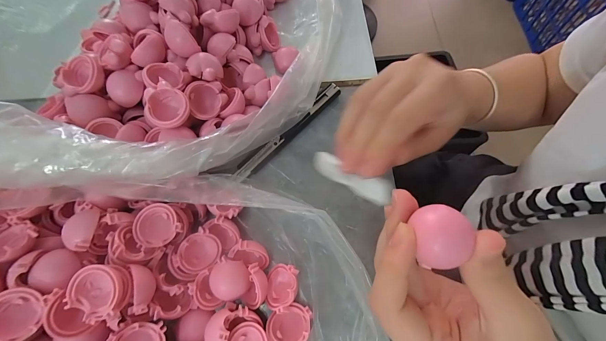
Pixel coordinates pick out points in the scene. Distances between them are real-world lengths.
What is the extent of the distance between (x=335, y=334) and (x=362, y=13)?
32.2 centimetres

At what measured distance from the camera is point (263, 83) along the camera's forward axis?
23.9cm

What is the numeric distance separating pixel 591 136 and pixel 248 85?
26.7 cm

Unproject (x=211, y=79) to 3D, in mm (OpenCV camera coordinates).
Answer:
(-73, -73, 211)

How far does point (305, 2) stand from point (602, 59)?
0.285 meters

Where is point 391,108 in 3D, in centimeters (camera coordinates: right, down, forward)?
(5.7, -4.0, 17.2)

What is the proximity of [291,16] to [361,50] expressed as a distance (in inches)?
3.68

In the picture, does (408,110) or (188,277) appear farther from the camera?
(188,277)

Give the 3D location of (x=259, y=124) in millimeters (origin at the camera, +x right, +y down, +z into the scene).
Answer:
(-36, -38, 219)

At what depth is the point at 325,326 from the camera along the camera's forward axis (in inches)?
7.35

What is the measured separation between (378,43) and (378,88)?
1.953 m

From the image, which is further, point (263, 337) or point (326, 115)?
point (326, 115)

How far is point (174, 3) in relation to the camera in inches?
8.75

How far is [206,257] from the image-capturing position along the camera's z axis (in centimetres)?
19.7

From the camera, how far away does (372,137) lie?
173mm

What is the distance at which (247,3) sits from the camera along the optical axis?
25.7 centimetres

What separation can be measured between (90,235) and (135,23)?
17.9 cm

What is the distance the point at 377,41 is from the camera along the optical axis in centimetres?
186.4

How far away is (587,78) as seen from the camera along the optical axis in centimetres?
23.8

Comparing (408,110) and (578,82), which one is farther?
(578,82)

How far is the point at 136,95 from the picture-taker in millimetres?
213
